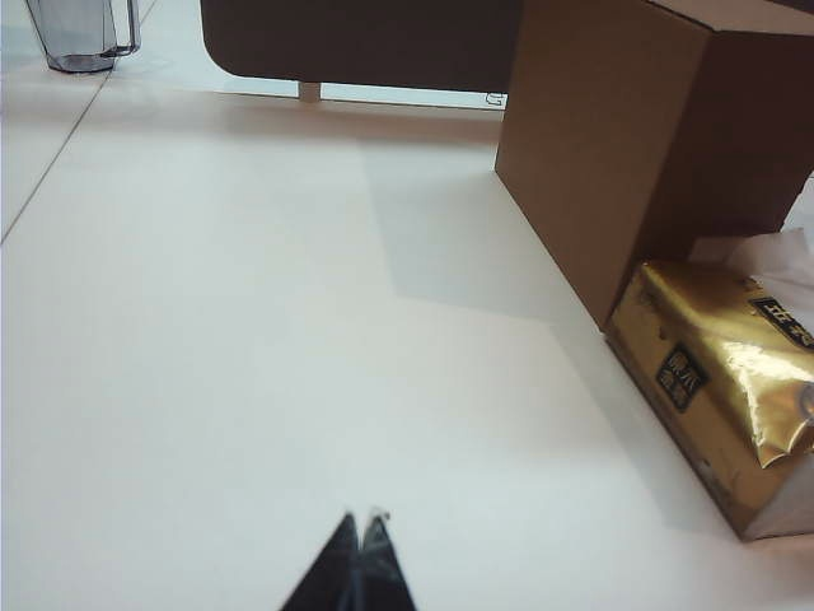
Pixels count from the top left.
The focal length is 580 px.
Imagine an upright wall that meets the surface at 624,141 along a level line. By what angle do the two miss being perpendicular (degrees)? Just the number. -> 88
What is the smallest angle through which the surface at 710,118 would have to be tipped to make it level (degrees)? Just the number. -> 90
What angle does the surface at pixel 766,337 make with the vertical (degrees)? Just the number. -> 78
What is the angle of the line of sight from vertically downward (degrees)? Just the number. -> 53
